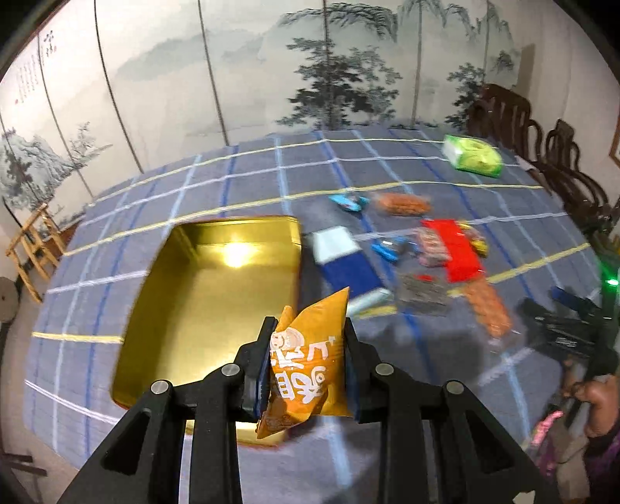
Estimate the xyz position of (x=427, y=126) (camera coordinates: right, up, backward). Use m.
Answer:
(0.672, 0.725, -1.121)

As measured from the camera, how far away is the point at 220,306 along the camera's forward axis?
0.254 m

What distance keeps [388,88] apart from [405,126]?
0.254 metres

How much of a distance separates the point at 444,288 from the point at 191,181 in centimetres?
49.8

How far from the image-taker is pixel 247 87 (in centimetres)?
82.8

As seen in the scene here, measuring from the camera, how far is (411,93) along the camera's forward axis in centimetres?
95.6

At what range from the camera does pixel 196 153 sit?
1006 millimetres

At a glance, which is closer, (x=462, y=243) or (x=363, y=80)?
(x=462, y=243)

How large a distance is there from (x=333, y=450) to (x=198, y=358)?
0.529ft

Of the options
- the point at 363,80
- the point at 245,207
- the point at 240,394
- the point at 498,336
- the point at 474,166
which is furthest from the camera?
the point at 363,80

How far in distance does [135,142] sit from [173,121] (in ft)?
0.793

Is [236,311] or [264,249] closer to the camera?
[236,311]

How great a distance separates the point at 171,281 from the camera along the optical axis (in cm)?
26.7

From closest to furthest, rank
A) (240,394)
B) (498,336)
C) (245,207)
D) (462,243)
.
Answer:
1. (240,394)
2. (498,336)
3. (462,243)
4. (245,207)

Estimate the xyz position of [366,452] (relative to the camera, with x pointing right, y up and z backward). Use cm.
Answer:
(4.9, -17.1, -14.8)

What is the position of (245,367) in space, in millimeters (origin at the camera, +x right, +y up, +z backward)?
(-23, -41, -76)

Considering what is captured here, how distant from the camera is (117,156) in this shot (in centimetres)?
87.4

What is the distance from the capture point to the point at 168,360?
210 millimetres

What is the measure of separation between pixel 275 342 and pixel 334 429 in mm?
146

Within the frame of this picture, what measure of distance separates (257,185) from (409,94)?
3.507ft

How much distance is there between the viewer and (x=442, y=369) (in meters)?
0.189

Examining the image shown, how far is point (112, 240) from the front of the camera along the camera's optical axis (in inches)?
14.10

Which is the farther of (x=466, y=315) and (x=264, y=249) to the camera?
(x=264, y=249)
